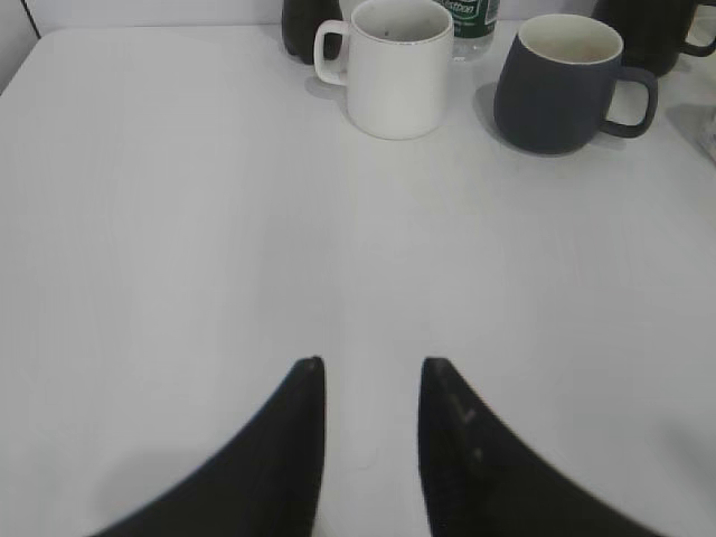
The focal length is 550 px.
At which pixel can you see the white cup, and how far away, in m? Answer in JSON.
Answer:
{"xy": [395, 64], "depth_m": 0.428}

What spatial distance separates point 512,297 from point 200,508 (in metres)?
0.32

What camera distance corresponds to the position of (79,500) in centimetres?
27.6

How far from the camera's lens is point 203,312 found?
0.35 meters

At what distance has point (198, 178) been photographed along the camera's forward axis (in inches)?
17.26

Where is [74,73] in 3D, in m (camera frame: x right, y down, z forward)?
(-0.277, -0.172, 0.543)

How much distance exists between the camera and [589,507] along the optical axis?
6.7cm

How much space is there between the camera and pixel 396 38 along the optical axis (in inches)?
19.13

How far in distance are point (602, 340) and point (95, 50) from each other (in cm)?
54.7

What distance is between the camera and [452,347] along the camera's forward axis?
0.33 meters

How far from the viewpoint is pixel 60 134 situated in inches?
18.77

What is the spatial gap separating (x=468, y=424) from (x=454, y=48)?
0.52m

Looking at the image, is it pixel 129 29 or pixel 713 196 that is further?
pixel 129 29

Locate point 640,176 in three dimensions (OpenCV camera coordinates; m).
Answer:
(0.223, -0.058, 0.439)

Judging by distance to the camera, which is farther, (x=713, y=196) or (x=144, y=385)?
(x=713, y=196)

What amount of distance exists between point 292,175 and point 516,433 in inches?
10.01

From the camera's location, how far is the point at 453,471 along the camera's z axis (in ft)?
0.27

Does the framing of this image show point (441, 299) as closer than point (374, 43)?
Yes
